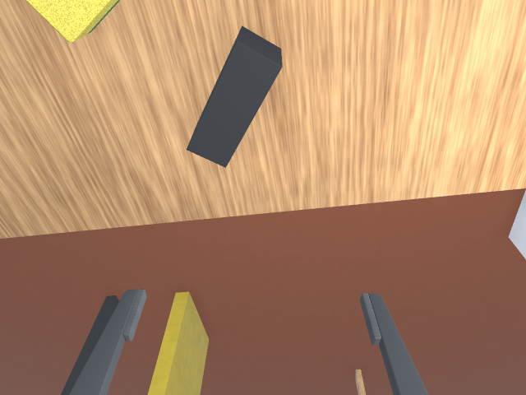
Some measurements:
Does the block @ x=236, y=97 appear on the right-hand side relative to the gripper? no
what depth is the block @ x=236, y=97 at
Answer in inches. 10.6
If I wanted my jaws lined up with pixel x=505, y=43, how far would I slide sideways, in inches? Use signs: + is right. 8.0
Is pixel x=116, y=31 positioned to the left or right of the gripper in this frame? left
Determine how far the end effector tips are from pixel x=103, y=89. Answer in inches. 10.8
